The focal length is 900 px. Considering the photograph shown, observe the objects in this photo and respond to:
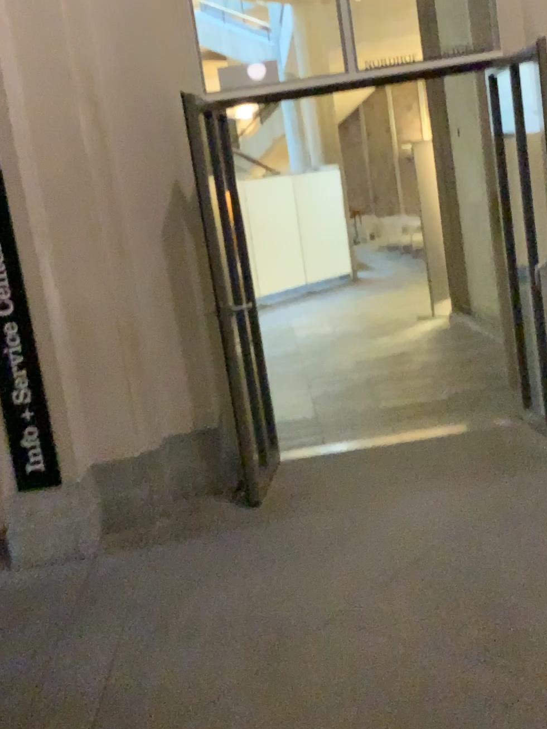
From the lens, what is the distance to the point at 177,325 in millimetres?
4844

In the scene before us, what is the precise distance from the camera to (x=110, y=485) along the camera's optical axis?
4.65 metres

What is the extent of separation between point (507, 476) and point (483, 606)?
4.82ft

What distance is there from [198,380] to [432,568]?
178 cm

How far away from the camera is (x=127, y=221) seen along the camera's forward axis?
4618 mm

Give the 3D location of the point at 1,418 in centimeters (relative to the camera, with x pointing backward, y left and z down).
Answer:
(-432, 129, 25)

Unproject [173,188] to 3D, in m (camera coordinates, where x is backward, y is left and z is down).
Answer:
(-4.90, 0.55, -0.97)

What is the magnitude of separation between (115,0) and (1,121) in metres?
1.00

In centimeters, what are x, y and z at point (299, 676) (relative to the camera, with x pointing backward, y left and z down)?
(-304, -9, 104)

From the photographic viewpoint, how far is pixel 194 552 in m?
4.30

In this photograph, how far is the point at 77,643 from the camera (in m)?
3.53

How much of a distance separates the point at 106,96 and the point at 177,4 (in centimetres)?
78

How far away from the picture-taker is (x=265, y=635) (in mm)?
3369

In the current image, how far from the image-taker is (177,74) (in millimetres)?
4875

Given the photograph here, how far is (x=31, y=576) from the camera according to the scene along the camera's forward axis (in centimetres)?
430

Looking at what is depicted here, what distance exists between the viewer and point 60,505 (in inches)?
171

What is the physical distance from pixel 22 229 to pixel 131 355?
0.87m
